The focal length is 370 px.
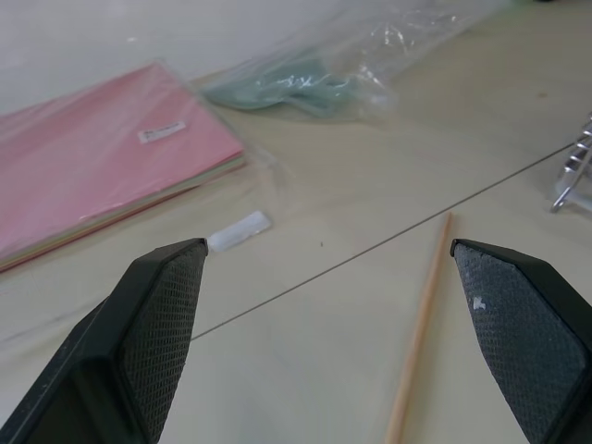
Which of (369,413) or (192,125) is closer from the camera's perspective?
(369,413)

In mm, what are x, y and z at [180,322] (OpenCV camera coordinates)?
(-26, 22, 82)

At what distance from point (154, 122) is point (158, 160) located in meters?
0.08

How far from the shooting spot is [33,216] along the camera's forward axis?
1.050ft

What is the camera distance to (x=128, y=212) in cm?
31.7

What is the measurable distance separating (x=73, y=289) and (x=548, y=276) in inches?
11.54

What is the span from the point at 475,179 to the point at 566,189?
6.2 centimetres

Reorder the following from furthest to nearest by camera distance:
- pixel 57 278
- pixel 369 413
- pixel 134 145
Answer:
pixel 134 145 → pixel 57 278 → pixel 369 413

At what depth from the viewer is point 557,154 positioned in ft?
1.00

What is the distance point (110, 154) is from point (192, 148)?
8.9 cm

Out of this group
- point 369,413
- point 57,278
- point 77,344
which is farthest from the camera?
point 57,278

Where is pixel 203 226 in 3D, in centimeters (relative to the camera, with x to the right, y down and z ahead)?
(-7.5, 0.1, 30.0)

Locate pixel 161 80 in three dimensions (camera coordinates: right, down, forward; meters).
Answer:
(-0.180, -0.195, 0.488)

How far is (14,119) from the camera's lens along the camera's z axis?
0.46 metres

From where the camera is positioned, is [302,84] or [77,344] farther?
[302,84]

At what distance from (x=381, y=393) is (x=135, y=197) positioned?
25.3 centimetres

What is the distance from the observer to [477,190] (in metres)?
0.29

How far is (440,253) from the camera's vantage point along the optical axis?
0.25 metres

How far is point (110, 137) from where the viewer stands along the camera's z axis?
15.70 inches

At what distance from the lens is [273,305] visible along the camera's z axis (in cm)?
23.7

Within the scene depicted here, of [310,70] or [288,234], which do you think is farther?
[310,70]

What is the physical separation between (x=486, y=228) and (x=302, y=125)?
0.21 meters

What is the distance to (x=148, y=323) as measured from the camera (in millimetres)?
66
